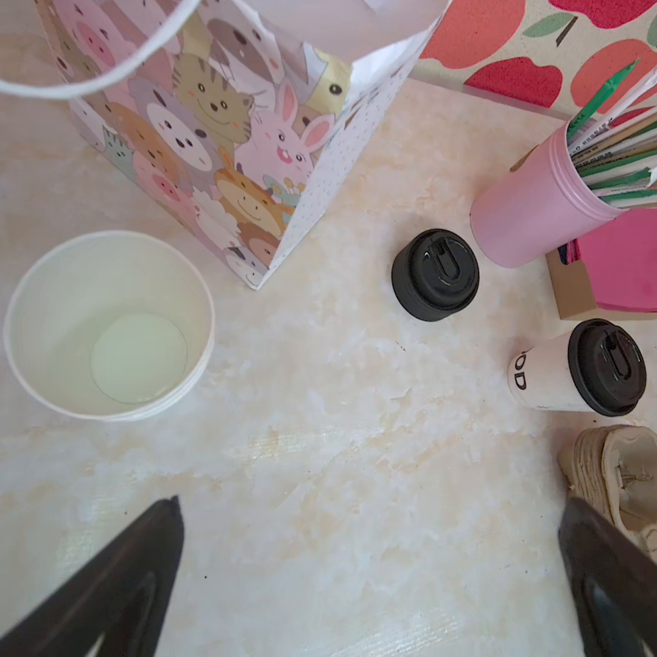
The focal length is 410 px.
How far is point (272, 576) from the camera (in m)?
0.329
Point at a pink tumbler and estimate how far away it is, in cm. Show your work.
Position in the image: (539, 209)
Edges: (515, 172), (561, 244)
Apparent size = √((561 - 515)² + (244 - 172)²) = 85 px
Actual size ≈ 9.2 cm
Depth = focal length × actual size / apparent size = 410 × 9.2 / 85 = 44.4 cm
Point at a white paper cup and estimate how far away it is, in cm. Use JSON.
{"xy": [108, 315], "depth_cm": 27.3}
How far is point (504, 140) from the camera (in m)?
0.609
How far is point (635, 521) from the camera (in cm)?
42.7
